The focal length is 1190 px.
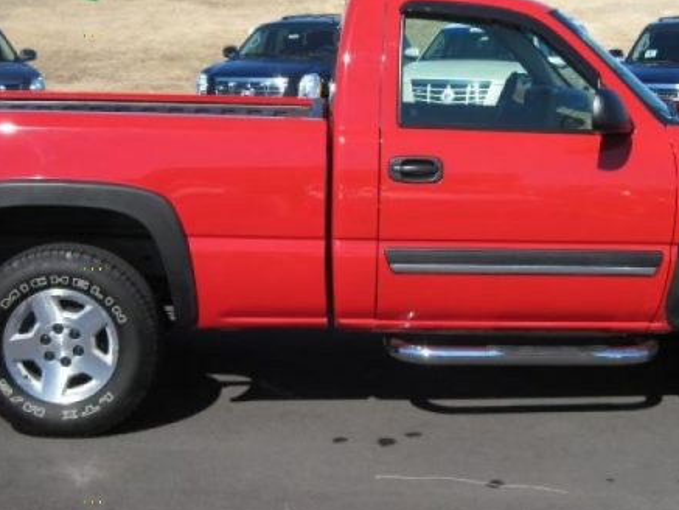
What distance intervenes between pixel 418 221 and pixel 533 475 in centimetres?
112

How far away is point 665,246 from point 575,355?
0.60 m

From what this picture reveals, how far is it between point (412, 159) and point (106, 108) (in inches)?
71.3

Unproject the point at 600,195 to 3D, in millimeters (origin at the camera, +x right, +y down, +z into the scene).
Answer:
(1098, -251, 4960)

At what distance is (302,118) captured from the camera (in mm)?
5075

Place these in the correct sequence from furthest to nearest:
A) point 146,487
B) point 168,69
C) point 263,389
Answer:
point 168,69, point 263,389, point 146,487

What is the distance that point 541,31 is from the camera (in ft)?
16.9

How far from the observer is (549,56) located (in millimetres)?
5265

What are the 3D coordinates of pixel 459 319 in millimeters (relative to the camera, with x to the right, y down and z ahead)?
(519, 279, 5165)

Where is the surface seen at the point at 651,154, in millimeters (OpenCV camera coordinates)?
(1324, -424, 4983)

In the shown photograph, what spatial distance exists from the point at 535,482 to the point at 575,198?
46.4 inches

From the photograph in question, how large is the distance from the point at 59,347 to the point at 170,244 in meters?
0.67

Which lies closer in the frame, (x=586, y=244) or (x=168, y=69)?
(x=586, y=244)

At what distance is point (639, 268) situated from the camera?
504 centimetres

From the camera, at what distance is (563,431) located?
17.3 ft

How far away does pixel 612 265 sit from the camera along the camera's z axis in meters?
5.03

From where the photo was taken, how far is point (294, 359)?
6410mm

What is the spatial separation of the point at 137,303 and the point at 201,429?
0.66 m

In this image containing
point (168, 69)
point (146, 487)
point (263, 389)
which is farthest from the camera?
point (168, 69)

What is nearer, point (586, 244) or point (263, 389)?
point (586, 244)

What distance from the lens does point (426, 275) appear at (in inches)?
198

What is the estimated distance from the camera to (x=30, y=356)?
5160 millimetres

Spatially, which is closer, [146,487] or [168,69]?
[146,487]
